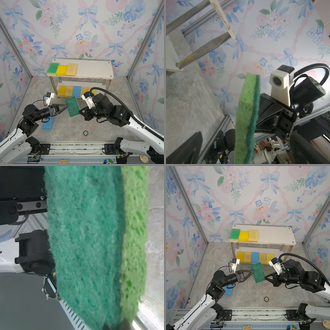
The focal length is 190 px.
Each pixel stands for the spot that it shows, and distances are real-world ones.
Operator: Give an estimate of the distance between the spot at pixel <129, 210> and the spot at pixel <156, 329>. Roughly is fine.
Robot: about 361 millimetres
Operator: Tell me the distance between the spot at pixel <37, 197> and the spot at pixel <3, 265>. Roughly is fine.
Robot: about 266 millimetres
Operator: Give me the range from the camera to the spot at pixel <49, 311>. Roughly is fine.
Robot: about 567 millimetres
